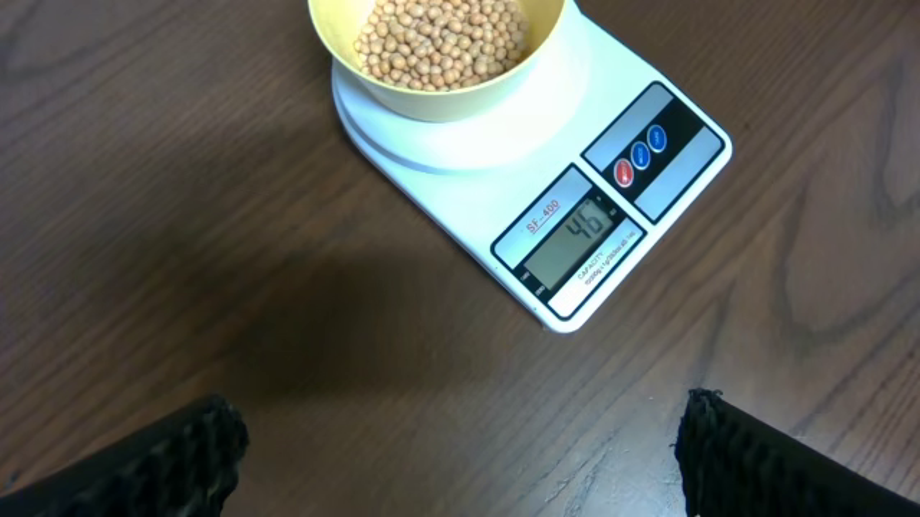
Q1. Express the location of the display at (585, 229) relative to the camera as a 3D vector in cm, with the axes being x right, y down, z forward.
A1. 6.4, -1.6, 24.8

